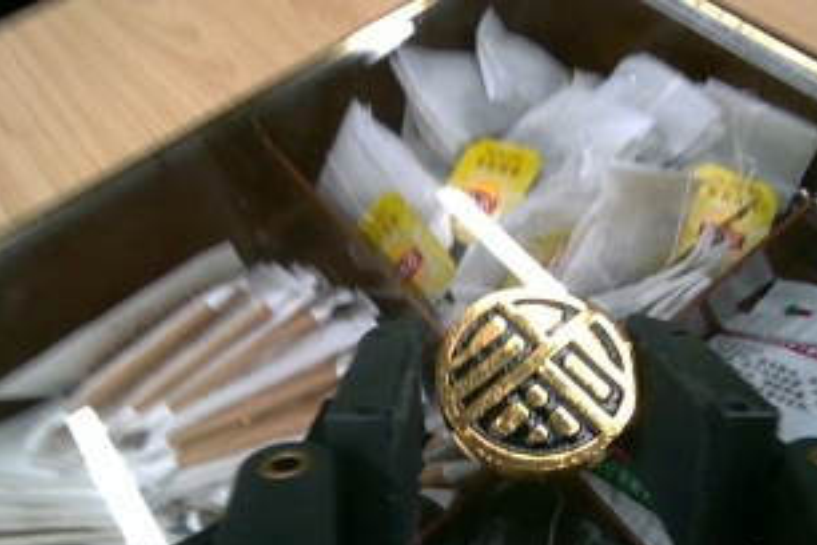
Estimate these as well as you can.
**How wide do my fingers need to spread to hold the tea bag at (626, 233)?**
0.024 m

